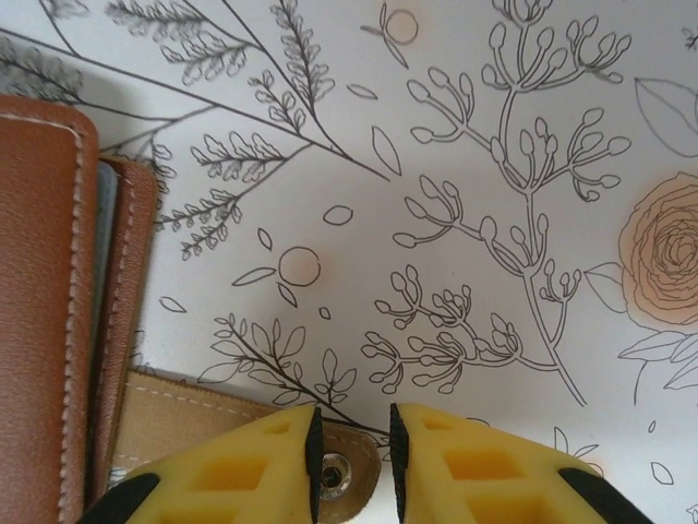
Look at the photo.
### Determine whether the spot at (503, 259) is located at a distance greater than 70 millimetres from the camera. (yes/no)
yes

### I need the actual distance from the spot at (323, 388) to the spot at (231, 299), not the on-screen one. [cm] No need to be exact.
Somewhere around 3 centimetres.

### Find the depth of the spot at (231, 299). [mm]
91 millimetres from the camera.

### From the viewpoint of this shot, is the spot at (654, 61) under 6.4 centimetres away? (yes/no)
no

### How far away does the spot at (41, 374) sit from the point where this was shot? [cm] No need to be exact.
Maybe 8 centimetres.

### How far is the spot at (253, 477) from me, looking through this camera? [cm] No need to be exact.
7 centimetres.

